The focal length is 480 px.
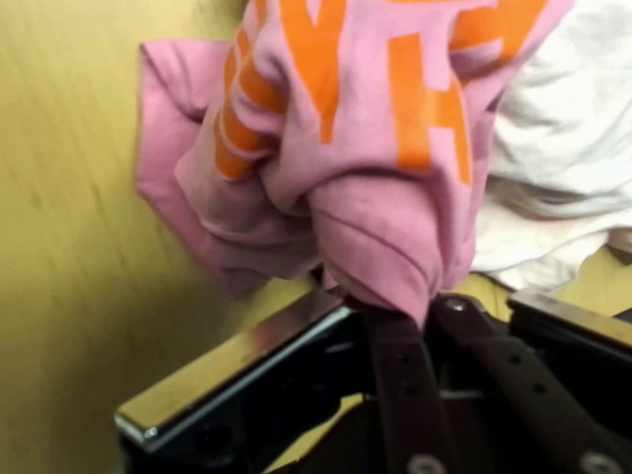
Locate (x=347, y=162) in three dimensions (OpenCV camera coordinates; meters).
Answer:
(0.007, -0.017, 0.108)

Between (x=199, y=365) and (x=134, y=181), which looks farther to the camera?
(x=134, y=181)

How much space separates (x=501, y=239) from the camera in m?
0.350

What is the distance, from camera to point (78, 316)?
28.9cm

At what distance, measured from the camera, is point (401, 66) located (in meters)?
0.106

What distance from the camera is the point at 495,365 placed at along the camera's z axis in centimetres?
9.6

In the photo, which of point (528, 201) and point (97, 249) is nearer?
point (97, 249)

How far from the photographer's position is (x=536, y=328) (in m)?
0.118

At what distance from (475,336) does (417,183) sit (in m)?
0.037

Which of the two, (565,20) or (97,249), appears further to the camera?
(97,249)

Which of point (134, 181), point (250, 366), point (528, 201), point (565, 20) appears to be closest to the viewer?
point (250, 366)

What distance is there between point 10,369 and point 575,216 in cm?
37.4

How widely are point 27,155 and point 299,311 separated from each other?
20.9 centimetres

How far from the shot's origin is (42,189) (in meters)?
0.263

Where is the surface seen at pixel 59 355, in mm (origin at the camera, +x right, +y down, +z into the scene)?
(-155, 72, 292)

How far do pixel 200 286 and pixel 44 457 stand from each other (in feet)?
0.486

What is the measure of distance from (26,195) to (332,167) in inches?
8.72

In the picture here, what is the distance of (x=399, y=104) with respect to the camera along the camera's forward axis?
105 millimetres

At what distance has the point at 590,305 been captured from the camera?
0.424 metres

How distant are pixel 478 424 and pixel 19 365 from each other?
288mm

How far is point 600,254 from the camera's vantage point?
0.412 meters

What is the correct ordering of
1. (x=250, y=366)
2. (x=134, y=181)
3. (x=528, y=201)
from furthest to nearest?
(x=528, y=201)
(x=134, y=181)
(x=250, y=366)

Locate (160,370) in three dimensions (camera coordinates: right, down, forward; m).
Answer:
(-0.101, 0.087, 0.315)
